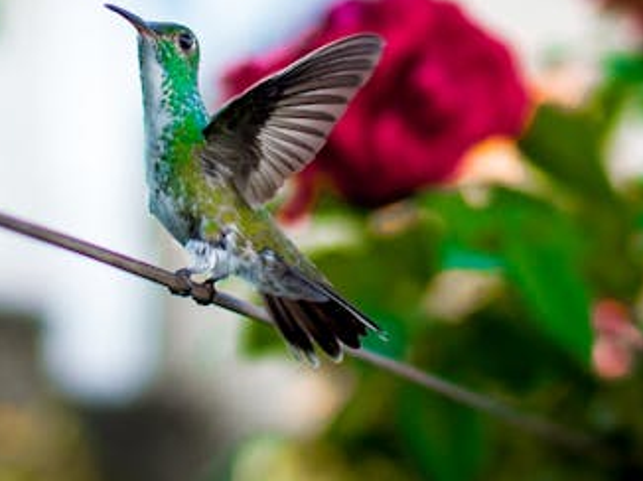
**I'd like to know which is nearer the camera: the green leaf near (x=529, y=259) or the hummingbird near (x=249, y=174).**
The hummingbird

**Please estimate how far the green leaf near (x=529, y=259) lies from the hummingbird near (x=249, y=174). Measure in centimeters.**
13.7 centimeters

**The length of the green leaf near (x=529, y=259) is what in centimeters?**
6.0 centimeters

